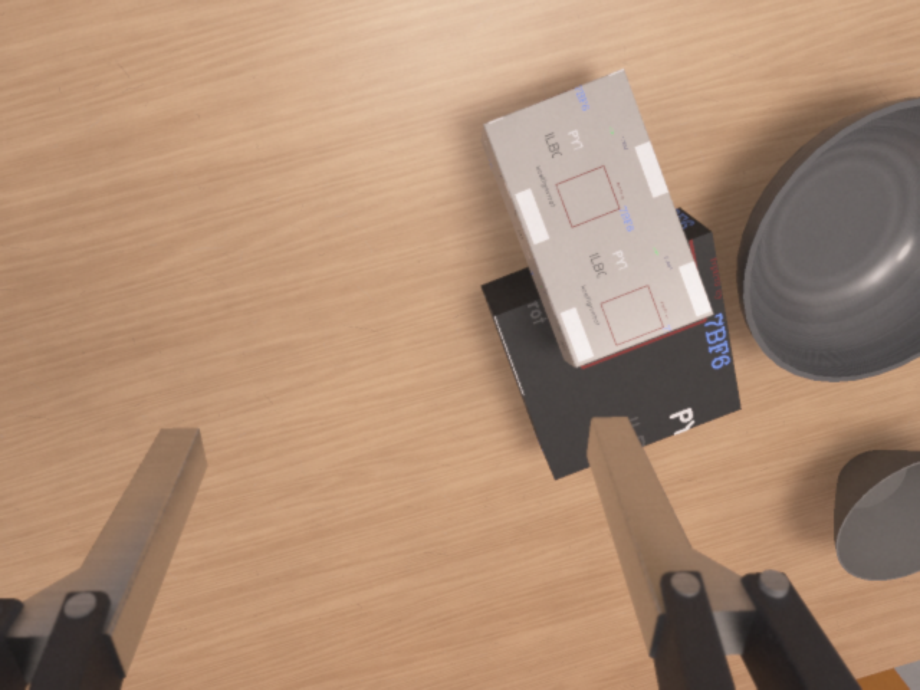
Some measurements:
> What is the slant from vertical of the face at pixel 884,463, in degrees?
32 deg
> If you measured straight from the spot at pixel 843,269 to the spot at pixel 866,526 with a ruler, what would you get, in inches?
7 in
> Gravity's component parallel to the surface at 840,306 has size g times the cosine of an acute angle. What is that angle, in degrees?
56 deg
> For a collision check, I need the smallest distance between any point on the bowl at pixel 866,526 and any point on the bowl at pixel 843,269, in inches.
3 in
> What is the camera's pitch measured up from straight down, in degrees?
31 deg
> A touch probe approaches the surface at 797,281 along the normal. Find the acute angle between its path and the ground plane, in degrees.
87 deg
